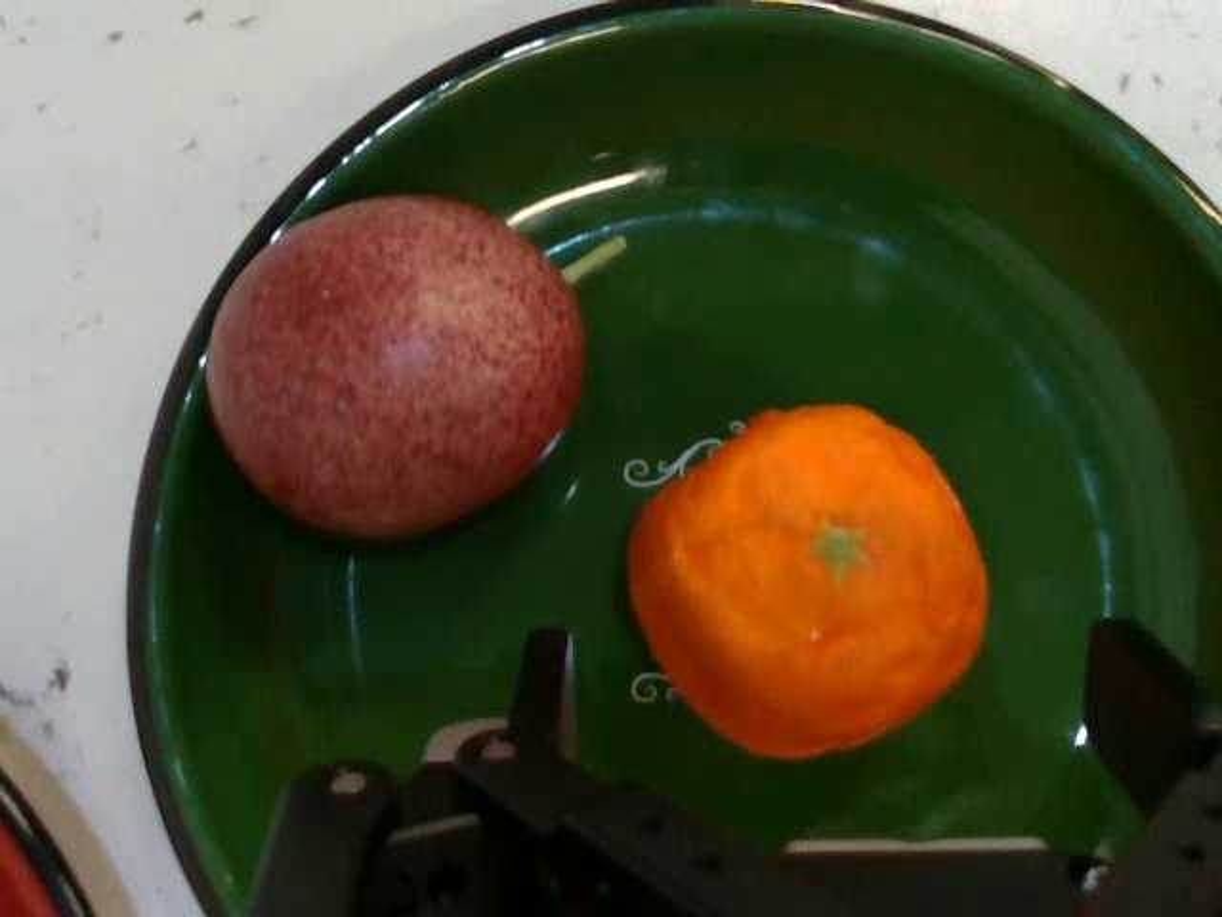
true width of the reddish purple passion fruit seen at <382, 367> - 0.07 metres
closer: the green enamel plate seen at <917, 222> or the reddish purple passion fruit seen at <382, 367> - the reddish purple passion fruit
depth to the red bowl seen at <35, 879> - 0.20 metres
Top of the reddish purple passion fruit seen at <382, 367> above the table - 0.06 metres
